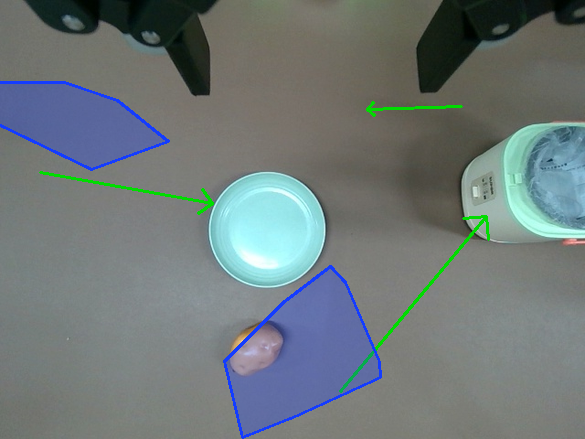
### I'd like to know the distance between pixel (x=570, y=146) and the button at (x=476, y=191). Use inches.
Close to 5.2 inches.

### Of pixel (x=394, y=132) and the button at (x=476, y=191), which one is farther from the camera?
Pixel (x=394, y=132) is deeper.

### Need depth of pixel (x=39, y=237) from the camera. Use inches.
It's 24.3 inches away.

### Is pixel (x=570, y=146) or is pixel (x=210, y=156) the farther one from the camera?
Pixel (x=210, y=156).

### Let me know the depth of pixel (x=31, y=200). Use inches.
It's 24.7 inches away.

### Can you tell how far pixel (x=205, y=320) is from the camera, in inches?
That's 23.7 inches.

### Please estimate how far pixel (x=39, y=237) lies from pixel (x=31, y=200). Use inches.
Around 2.7 inches, point to point.

